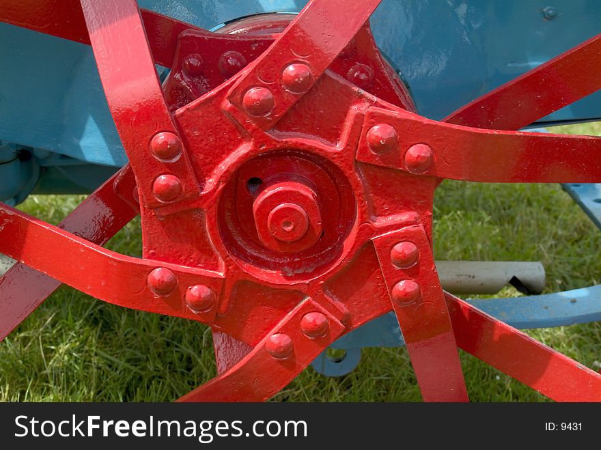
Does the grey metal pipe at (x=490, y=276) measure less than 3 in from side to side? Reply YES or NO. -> YES
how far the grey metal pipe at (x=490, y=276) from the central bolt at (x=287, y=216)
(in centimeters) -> The straight-line distance between the grey metal pipe at (x=490, y=276) and the central bolt at (x=287, y=216) is 48.0 cm.
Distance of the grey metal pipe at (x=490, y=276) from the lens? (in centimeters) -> The camera sees the grey metal pipe at (x=490, y=276) at a depth of 131.5 cm.
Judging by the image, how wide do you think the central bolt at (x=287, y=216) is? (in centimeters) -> The real-world width of the central bolt at (x=287, y=216) is close to 6.2 cm.
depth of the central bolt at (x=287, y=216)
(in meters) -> The estimated depth of the central bolt at (x=287, y=216) from the camera is 0.909 m.
